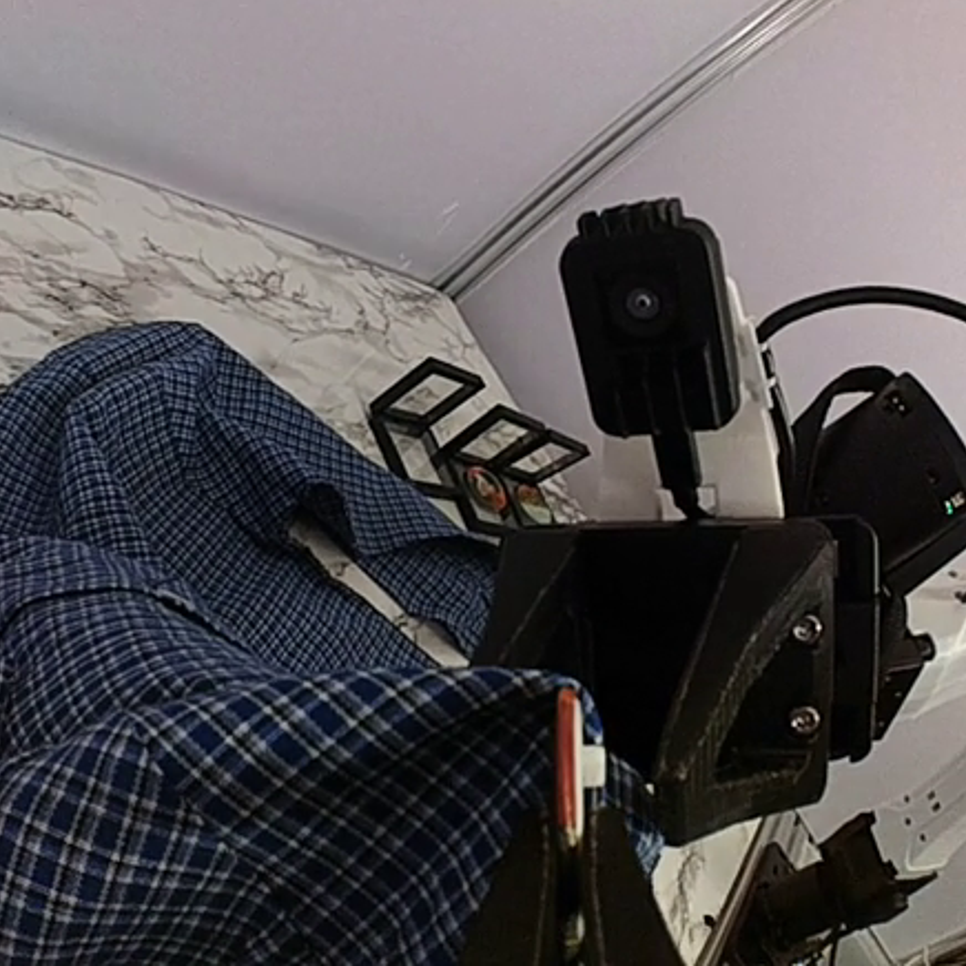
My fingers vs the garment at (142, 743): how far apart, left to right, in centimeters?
7.9 centimeters to the left
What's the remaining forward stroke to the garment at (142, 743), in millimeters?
20 millimeters
